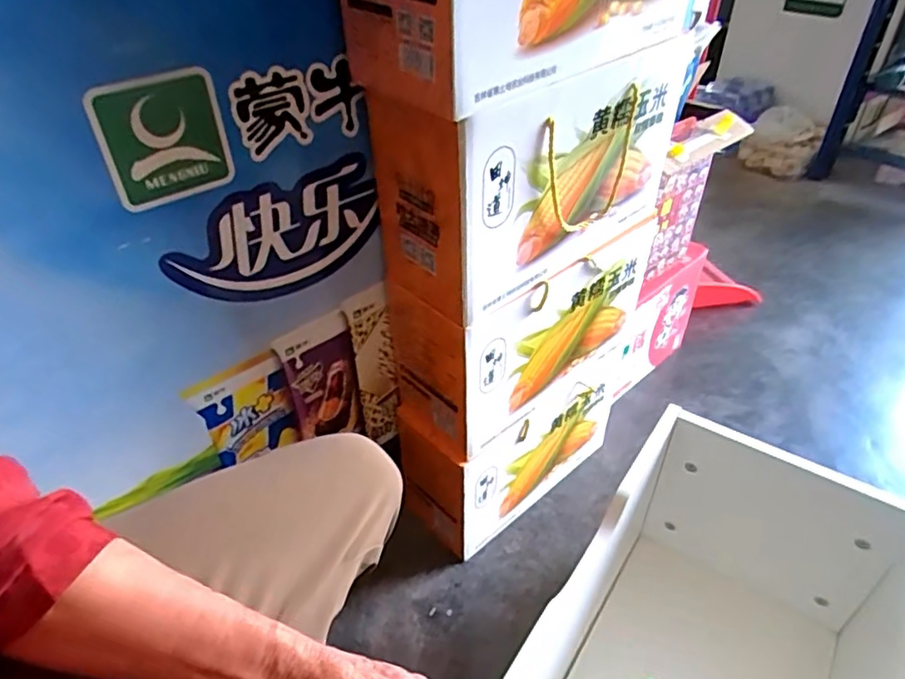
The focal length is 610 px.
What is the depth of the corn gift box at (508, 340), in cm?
80.3
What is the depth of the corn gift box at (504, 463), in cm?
92.3
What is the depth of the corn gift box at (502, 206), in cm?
65.9
